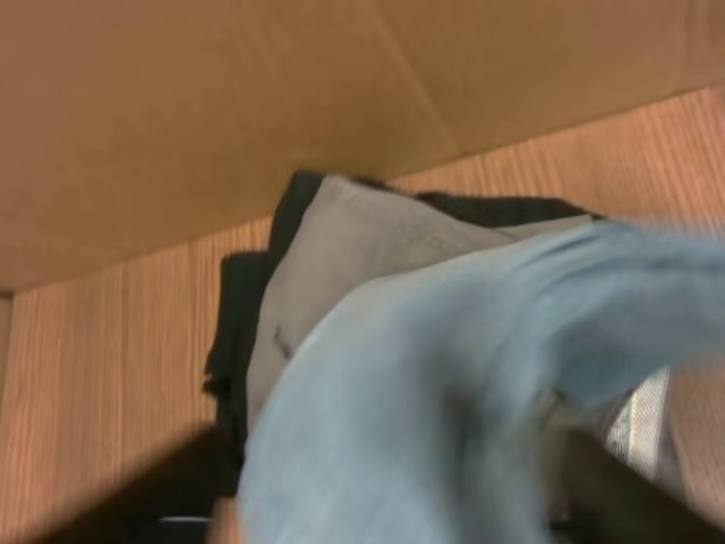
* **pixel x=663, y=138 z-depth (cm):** 38.2
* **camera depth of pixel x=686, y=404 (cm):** 32.6
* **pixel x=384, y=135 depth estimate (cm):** 41.1
